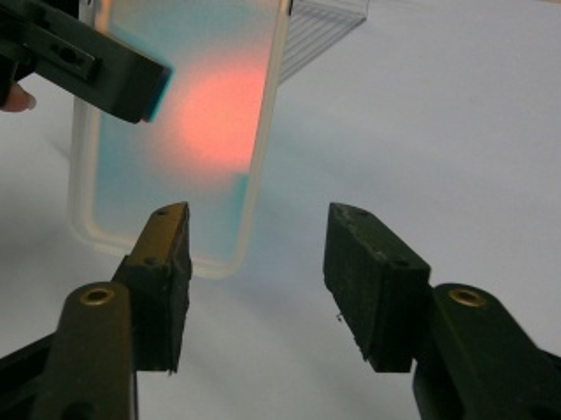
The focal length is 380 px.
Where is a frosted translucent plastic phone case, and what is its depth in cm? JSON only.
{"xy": [186, 156], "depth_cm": 15.2}
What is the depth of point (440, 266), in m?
0.190
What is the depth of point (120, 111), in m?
0.132
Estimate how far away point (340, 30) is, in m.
0.344
